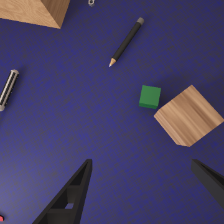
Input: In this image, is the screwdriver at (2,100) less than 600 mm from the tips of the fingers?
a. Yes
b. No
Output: a
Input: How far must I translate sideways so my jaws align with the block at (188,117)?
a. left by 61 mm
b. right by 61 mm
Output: b
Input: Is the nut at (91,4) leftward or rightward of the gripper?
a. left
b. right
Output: a
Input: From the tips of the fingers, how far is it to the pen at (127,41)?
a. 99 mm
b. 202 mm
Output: b
